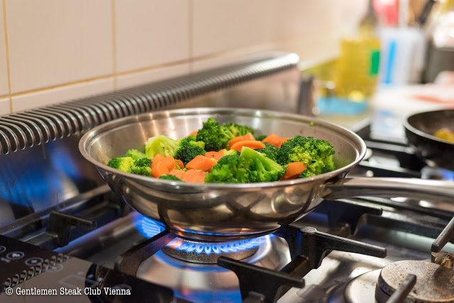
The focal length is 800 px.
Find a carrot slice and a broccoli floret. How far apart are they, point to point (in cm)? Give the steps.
Carrot slice: pixel (247, 145), depth ≈ 81.6 cm
Broccoli floret: pixel (308, 153), depth ≈ 76.4 cm
Gap across the image ≈ 5.7 cm
Depth gap = 81.6 - 76.4 = 5.2 cm
Distance = √(gap across the image² + depth gap²) = √(5.7² + 5.2²) = 7.7 cm
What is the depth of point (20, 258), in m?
0.723
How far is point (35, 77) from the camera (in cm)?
90.0
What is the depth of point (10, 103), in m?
0.874
